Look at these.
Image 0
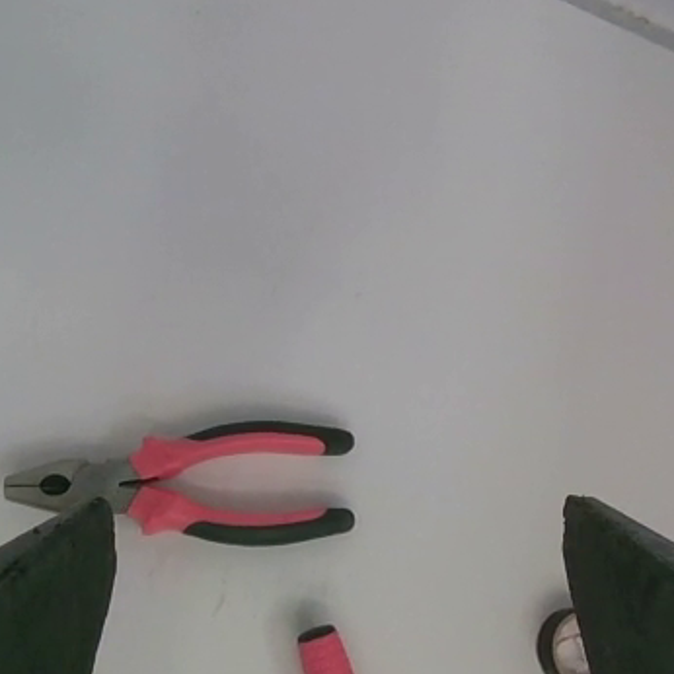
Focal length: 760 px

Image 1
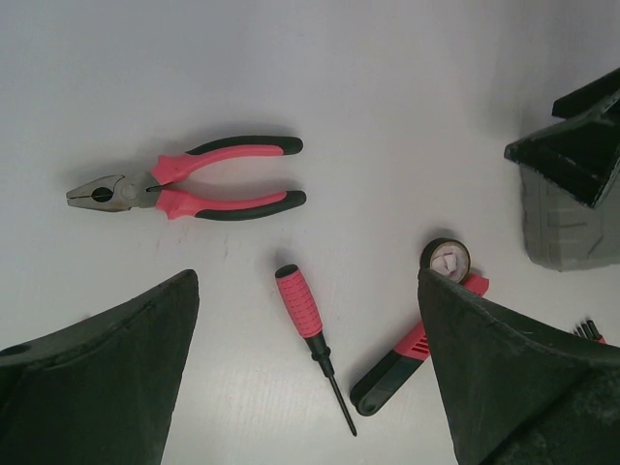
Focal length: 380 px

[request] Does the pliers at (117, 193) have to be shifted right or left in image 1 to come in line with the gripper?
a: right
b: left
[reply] a: right
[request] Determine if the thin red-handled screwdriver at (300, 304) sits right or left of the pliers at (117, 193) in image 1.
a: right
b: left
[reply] a: right
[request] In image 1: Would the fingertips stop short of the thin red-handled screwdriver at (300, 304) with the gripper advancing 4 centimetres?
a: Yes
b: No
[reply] a: Yes
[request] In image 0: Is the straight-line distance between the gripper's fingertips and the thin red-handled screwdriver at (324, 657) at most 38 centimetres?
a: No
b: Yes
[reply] b: Yes
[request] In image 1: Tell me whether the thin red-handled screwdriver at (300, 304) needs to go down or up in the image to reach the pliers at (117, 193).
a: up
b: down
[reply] a: up
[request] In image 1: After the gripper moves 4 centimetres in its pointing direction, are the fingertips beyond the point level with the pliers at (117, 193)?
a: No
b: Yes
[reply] a: No
